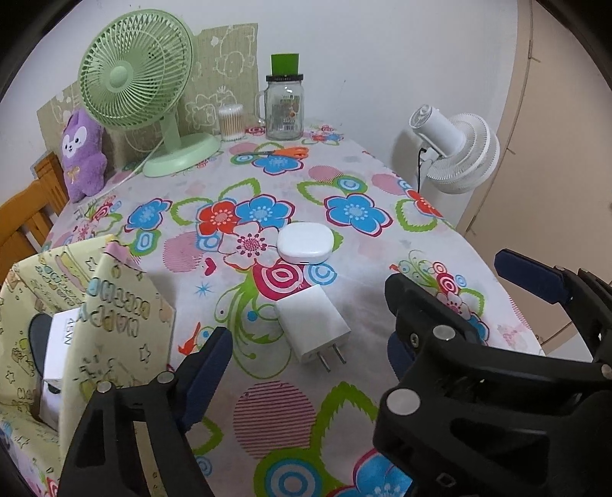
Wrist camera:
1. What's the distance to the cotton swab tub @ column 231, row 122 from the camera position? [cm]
Approximately 40.8 cm.
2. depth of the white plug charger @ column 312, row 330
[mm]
Maybe 155 mm.
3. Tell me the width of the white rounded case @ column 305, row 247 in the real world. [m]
Roughly 0.053 m.
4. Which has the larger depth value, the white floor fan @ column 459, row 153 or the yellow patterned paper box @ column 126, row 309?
It's the white floor fan.
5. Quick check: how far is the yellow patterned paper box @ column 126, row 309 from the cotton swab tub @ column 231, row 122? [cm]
About 44.8 cm apart.
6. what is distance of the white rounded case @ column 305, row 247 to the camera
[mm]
Maybe 213 mm.
